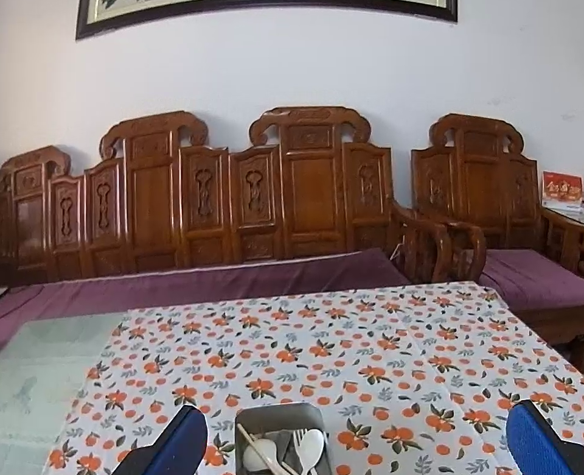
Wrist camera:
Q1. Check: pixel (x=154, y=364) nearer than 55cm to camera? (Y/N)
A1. N.

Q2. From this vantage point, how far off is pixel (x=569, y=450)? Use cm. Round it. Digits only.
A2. 6

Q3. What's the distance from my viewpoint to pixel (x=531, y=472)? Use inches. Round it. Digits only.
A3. 3

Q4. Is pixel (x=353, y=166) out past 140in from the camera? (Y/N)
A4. N.

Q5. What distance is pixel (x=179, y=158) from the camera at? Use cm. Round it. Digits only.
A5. 158

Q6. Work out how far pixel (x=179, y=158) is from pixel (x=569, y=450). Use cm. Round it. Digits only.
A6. 167

